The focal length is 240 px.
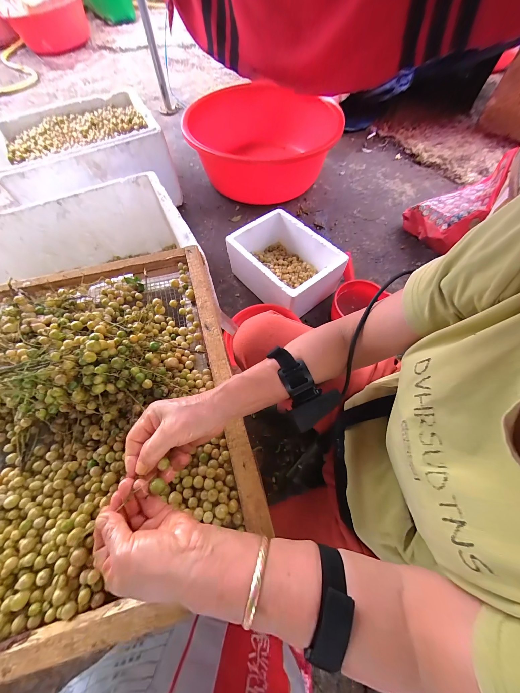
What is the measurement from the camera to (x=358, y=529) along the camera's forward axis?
1.008 feet

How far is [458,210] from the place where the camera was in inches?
36.55

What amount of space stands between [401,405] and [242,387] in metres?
0.168

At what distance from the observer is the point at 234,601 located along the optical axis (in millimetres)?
193

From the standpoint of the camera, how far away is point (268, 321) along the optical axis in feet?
1.293

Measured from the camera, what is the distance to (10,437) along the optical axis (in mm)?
374

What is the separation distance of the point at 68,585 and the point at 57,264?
993mm

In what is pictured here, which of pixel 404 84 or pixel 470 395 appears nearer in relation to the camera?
pixel 470 395

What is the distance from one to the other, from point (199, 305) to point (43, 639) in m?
0.453

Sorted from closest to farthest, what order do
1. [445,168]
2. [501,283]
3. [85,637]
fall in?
1. [501,283]
2. [85,637]
3. [445,168]

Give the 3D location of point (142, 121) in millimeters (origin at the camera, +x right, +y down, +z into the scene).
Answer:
(-502, -963, 1023)

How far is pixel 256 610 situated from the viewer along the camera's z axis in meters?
0.191

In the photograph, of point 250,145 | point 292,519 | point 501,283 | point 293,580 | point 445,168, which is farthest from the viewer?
point 250,145

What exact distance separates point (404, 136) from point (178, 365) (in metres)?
2.021

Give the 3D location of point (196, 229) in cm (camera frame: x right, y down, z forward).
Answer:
(-31.4, -57.5, 118.1)

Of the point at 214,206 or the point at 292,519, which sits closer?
the point at 292,519

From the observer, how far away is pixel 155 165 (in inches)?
40.79

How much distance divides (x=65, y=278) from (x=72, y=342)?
270 millimetres

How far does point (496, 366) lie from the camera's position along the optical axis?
17.2 cm

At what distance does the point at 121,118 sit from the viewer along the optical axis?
3.488 feet

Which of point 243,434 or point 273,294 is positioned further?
point 273,294

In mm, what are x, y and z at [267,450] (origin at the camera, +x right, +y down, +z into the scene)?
(23, 299, 690)

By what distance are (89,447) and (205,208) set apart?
1.211 meters
